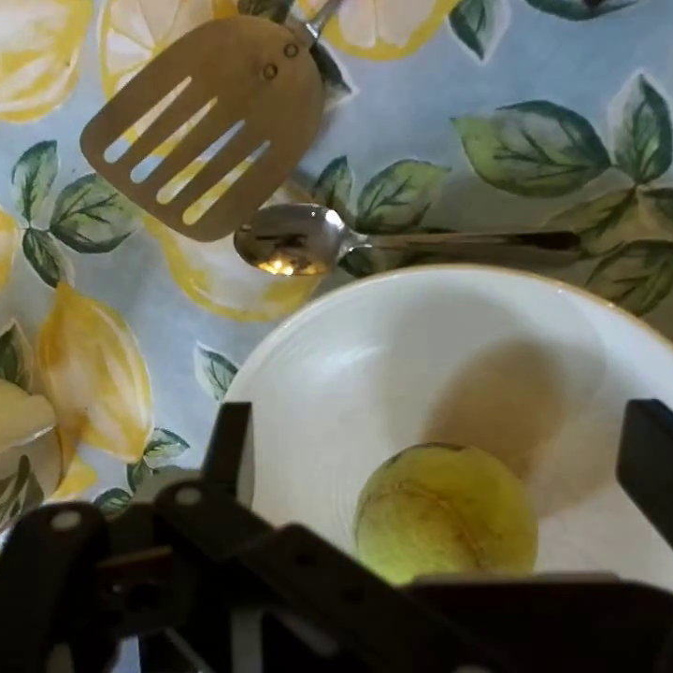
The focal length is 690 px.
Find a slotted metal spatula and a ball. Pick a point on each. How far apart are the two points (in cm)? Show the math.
Slotted metal spatula: at (238, 66), depth ~ 26.2 cm
Ball: at (446, 520), depth ~ 22.4 cm
Gap across the image ~ 17.8 cm
Depth gap = 26.2 - 22.4 = 3.8 cm
Straight-line distance = sqrt(gap across the image**2 + depth gap**2) = sqrt(17.8**2 + 3.8**2) = 18.2 cm
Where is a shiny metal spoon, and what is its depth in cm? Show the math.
Pixel: (296, 236)
Opposite edges: (234, 239), (579, 239)
Span in pixels = 579 - 234 = 345 px
Real span ~ 12.9 cm
Depth = focal length * real span / span in pixels = 690 * 12.9 / 345 = 25.8 cm
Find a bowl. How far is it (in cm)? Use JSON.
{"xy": [476, 356], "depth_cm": 26.1}
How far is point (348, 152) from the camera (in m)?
0.269
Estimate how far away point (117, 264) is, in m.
0.320
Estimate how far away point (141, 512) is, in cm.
11.8
